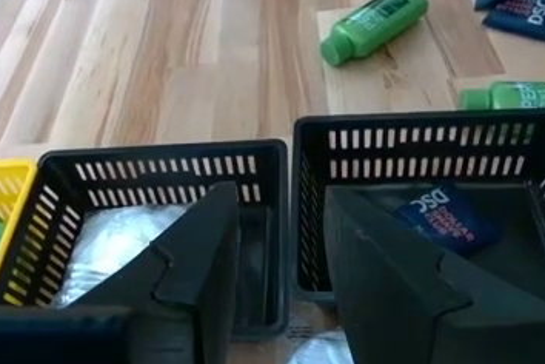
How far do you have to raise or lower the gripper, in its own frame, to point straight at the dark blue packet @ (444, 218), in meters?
Shift 0.09 meters down.
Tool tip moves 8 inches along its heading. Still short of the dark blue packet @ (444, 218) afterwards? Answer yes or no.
No
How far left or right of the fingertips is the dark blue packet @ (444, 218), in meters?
Around 0.11 meters to the right.
